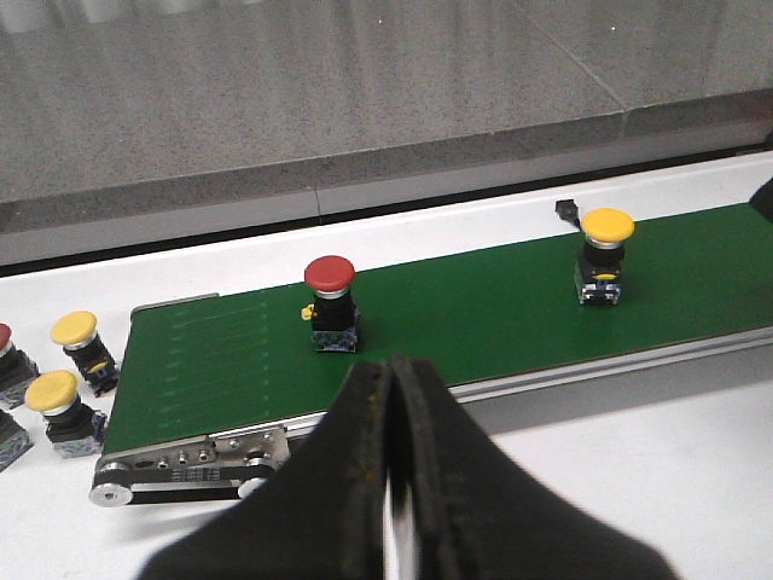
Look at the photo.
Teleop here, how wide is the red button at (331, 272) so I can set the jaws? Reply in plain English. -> The true width of the red button at (331, 272) is 1.4 in.
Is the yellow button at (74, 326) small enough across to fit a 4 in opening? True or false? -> True
